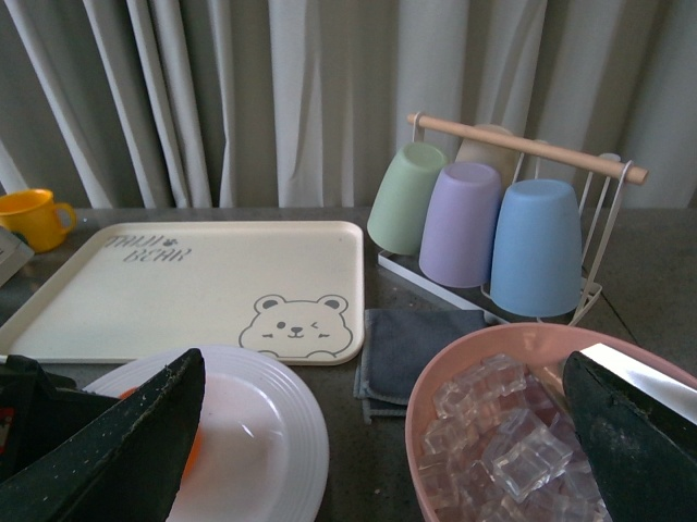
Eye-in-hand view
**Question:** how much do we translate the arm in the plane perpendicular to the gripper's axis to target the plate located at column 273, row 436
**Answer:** left: 65 mm, down: 205 mm

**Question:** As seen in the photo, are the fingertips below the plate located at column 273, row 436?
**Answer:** no

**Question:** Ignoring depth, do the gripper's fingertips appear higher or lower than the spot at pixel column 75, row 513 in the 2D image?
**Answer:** higher

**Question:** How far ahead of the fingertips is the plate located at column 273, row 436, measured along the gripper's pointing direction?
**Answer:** about 142 mm

